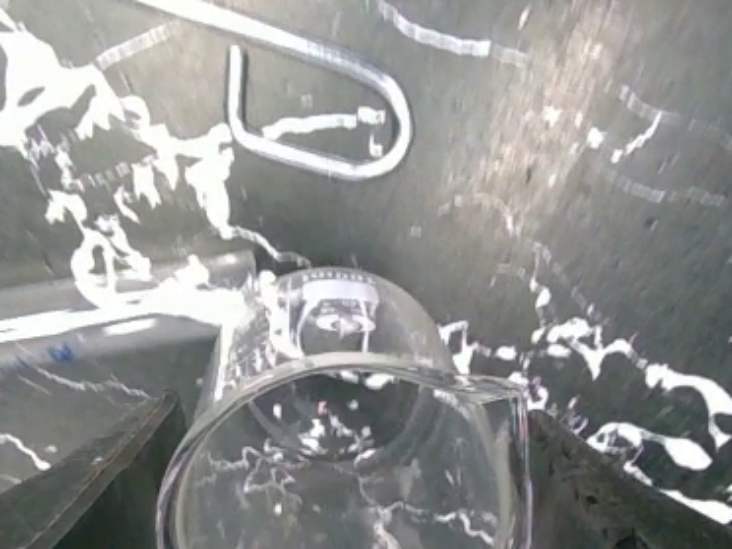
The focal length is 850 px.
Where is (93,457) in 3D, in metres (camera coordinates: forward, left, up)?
(0.112, 0.036, -0.024)

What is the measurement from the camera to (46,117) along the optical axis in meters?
0.22

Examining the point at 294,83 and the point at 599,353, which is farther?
the point at 599,353

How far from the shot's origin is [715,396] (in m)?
0.24

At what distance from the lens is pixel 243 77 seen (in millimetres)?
216

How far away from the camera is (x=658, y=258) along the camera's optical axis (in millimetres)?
234

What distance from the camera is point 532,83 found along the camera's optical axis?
0.22 meters

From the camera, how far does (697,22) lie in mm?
221

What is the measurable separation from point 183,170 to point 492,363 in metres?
0.10

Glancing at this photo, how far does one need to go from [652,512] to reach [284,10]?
0.16 meters

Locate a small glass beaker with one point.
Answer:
[349,492]

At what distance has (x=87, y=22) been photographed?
0.21 meters

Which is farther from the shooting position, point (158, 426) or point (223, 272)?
point (223, 272)

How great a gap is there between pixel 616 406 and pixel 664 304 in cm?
3.2

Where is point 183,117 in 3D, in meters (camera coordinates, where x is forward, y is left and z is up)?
(0.218, 0.046, 0.040)

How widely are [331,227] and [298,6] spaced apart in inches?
2.20

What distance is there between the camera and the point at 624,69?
0.730ft
